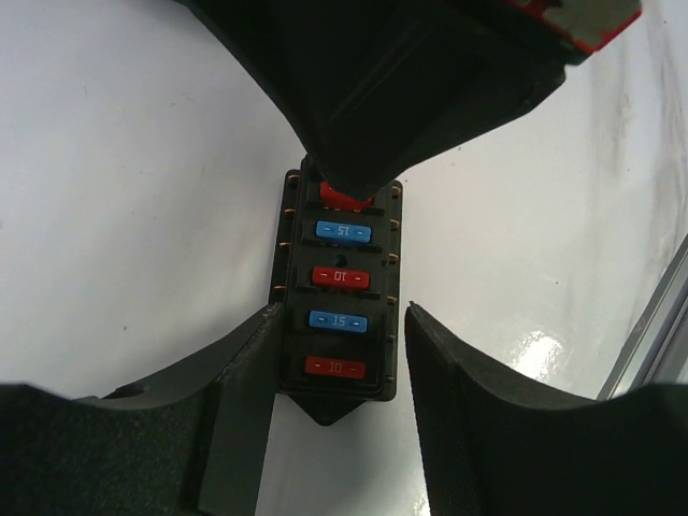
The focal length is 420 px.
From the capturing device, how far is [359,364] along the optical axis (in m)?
0.14

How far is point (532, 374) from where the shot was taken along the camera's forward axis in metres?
0.17

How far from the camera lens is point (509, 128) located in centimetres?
21.2

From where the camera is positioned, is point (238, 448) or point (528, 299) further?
point (528, 299)

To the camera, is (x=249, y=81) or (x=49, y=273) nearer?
(x=49, y=273)

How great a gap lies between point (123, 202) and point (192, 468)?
0.477 feet

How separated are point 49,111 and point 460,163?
19.2 centimetres

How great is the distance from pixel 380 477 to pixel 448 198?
0.402 ft

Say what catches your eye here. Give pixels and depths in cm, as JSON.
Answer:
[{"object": "fuse box", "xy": [340, 290], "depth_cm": 14.6}]

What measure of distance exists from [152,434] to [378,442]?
12.3 centimetres

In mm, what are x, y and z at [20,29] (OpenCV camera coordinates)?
(-156, -111, 201)

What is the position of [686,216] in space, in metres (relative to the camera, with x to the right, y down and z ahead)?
(0.171, -0.022, 0.208)

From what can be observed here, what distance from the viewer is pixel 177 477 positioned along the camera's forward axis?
63 millimetres

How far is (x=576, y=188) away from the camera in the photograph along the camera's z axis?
0.20 metres

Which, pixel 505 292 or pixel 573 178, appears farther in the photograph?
pixel 573 178

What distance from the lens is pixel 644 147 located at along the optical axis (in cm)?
21.7

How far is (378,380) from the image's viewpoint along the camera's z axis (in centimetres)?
14.2

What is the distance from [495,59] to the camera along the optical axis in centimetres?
6.6
